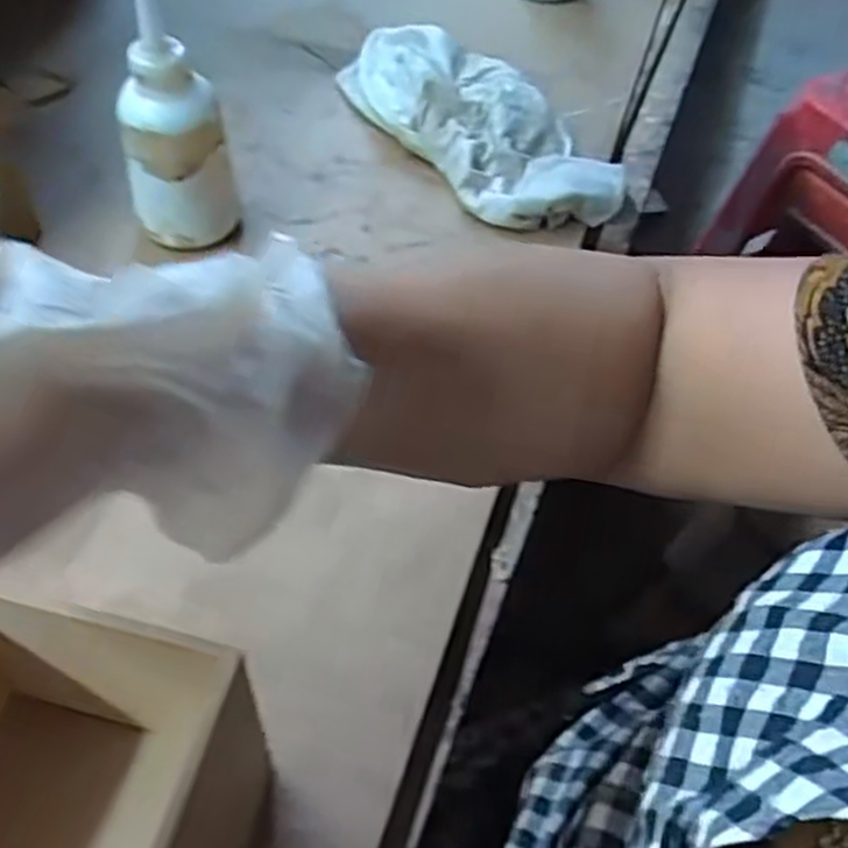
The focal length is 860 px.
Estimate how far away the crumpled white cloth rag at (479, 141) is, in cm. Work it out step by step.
Endpoints: (372, 30), (590, 228)
Physical span: about 20.2 cm
Span in the image = sqrt((590 - 372)^2 + (228 - 30)^2) = 294 px
Distance from the camera = focal length * physical span / span in the image = 860 * 20.2 / 294 = 59.1 cm
